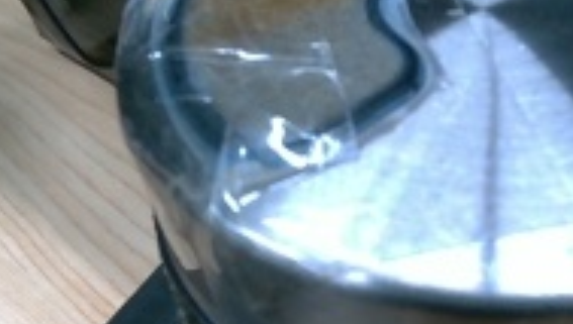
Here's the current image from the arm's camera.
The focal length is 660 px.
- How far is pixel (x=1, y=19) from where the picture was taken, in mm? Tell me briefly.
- 390 mm from the camera.
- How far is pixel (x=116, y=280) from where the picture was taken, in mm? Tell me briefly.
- 232 mm from the camera.
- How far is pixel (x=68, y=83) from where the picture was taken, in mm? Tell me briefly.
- 333 mm from the camera.
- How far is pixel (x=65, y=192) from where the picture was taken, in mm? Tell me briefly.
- 271 mm from the camera.
